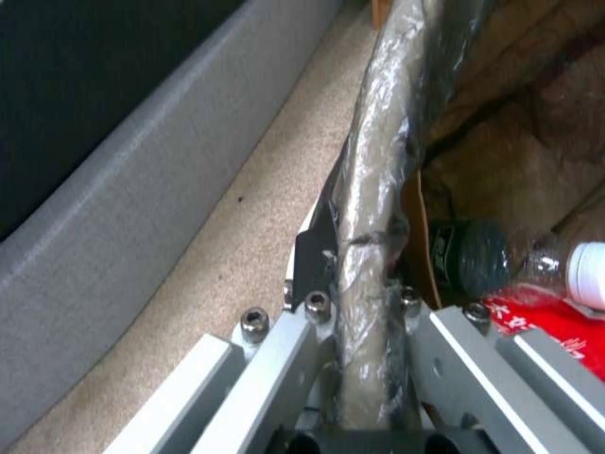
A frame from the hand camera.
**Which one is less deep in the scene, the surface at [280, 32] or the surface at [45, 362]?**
surface at [45, 362]

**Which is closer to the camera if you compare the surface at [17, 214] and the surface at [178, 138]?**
surface at [17, 214]

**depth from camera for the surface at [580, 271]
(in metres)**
0.189

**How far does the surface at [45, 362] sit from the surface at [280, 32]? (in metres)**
0.502

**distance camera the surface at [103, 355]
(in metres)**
0.445

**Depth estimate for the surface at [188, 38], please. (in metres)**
0.405

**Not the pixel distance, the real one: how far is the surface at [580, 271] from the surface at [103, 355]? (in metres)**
0.545

